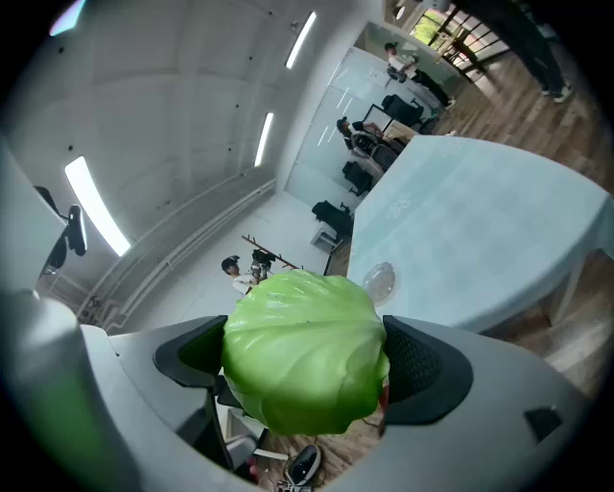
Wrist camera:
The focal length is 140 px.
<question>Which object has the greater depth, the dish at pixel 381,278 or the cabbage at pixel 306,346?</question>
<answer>Of the dish at pixel 381,278 and the cabbage at pixel 306,346, the one sitting further away is the dish.</answer>
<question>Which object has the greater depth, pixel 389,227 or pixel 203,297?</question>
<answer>Of pixel 389,227 and pixel 203,297, the one sitting further away is pixel 203,297.</answer>
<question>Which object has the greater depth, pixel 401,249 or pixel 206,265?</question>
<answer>Of pixel 401,249 and pixel 206,265, the one sitting further away is pixel 206,265.</answer>
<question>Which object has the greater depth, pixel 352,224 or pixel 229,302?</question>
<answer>Of pixel 352,224 and pixel 229,302, the one sitting further away is pixel 352,224.</answer>
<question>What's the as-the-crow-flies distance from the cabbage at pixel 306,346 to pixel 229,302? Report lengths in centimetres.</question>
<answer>The 3D distance between the cabbage at pixel 306,346 and pixel 229,302 comes to 274 cm.</answer>
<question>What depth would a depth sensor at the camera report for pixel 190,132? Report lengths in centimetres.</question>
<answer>From the lens, pixel 190,132 is about 175 cm away.</answer>
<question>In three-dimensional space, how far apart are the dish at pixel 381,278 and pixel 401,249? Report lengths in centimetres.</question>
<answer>The distance separating the dish at pixel 381,278 and pixel 401,249 is roughly 13 cm.</answer>
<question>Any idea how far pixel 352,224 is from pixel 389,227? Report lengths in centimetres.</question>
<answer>Going straight from pixel 352,224 to pixel 389,227 covers 262 cm.</answer>
